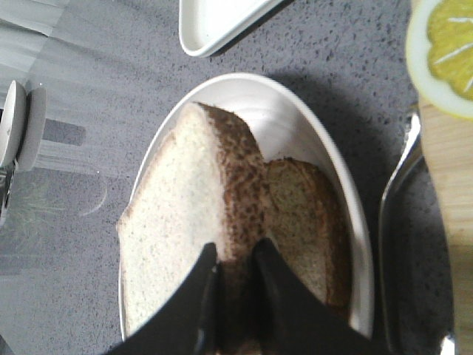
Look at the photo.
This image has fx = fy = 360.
**Question:** For alignment with the lemon at pixel x=439, y=44, how should the TCP move sideways and vertically in the tool frame?
[A] left 6.1 cm, up 6.7 cm
[B] right 6.1 cm, down 6.7 cm
[C] left 6.1 cm, down 6.7 cm
[D] right 6.1 cm, up 6.7 cm
**Answer:** [D] right 6.1 cm, up 6.7 cm

**Question:** Where does the bread at pixel x=309, y=231 sit, left or right, with respect to the gripper?
[A] right
[B] left
**Answer:** [A] right

**Question:** How far should I advance the hand so its fingertips are level with the bread at pixel x=309, y=231?
**Answer:** 2.2 cm

